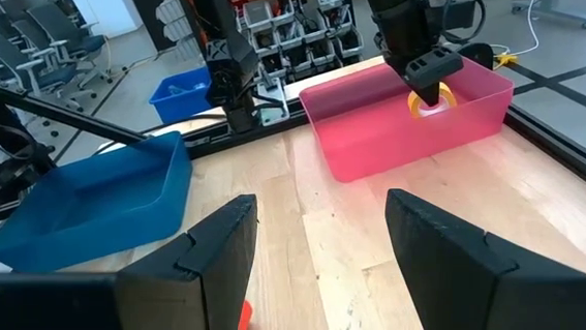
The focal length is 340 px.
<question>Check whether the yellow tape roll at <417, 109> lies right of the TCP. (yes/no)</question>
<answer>Yes.</answer>
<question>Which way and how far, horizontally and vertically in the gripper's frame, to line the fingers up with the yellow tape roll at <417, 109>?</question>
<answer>168 mm right / 60 mm down.</answer>
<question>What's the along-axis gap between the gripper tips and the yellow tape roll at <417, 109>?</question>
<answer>363 mm.</answer>
